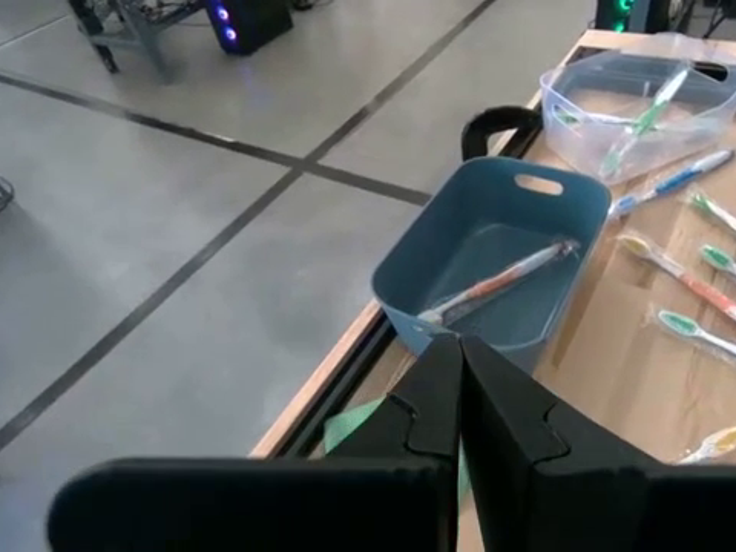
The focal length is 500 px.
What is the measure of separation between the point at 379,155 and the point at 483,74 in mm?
803

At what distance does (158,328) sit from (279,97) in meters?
1.538

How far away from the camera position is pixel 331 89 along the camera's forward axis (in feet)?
8.835

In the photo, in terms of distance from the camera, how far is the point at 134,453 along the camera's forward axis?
55.58 inches

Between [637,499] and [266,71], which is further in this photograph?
[266,71]

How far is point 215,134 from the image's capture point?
258.7 cm

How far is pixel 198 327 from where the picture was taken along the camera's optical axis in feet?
5.540

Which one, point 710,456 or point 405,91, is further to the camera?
point 405,91

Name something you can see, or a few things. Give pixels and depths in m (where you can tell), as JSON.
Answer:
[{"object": "blue-grey bin", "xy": [496, 262], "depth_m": 0.474}, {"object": "clear bin", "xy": [649, 94]}]

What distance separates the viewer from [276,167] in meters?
2.265

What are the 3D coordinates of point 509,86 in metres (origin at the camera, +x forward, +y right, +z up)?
(2.358, 0.690, 0.920)

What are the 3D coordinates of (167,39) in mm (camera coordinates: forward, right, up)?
(3617, -1394, 1663)

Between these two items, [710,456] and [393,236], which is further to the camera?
[393,236]

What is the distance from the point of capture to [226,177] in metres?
2.295

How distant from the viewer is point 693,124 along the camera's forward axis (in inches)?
20.11

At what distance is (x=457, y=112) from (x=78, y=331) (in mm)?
1776

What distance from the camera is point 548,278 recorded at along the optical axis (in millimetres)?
447

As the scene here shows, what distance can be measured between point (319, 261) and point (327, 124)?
37.31 inches
